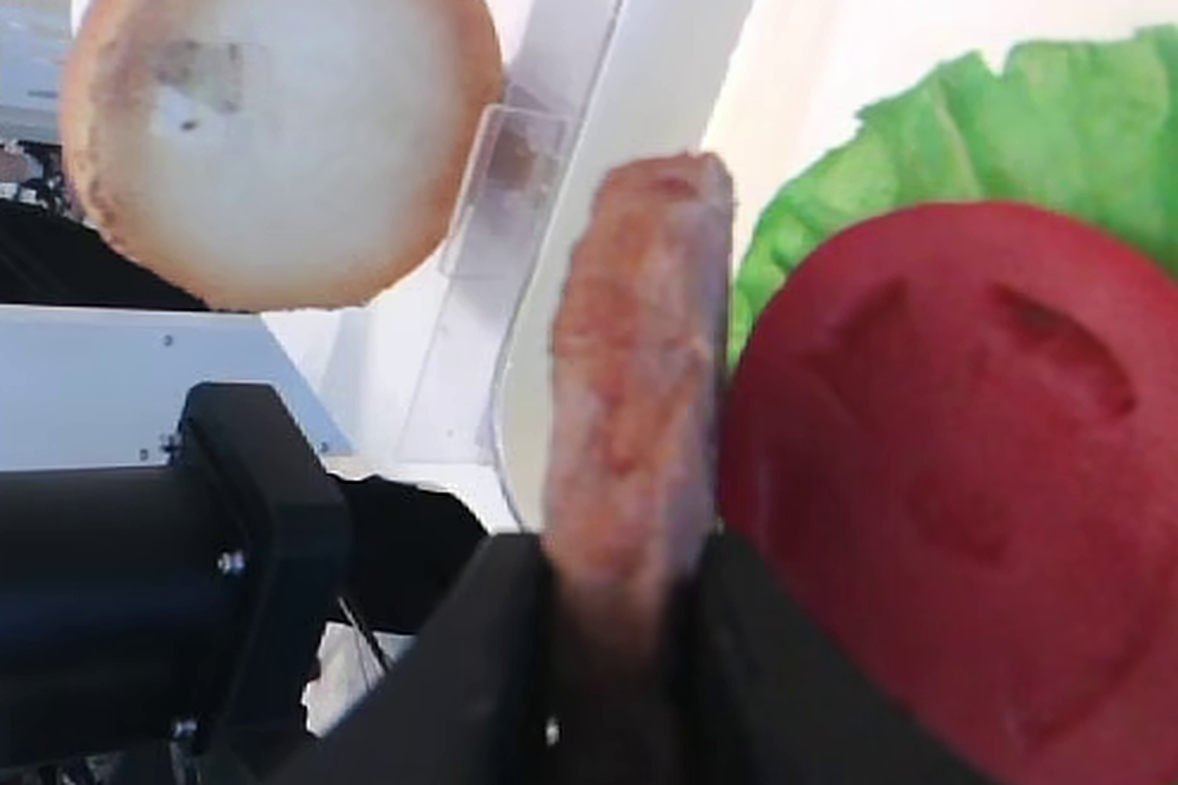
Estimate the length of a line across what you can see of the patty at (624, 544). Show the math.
Actual span ≈ 1.5 cm
Opposite edges: (540, 539), (702, 549)
Span in the image = √((702 − 540)² + (549 − 539)²) = 162 px
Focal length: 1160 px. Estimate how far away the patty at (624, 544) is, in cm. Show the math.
Depth = focal length × actual span / span in the image = 1160 × 1.5 / 162 = 10.7 cm
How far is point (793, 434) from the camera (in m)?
0.173
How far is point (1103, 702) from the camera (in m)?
0.135
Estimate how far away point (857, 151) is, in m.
0.175
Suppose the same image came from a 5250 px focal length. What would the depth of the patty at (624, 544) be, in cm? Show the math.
Depth = focal length × actual span / span in the image = 5250 × 1.5 / 162 = 48.6 cm
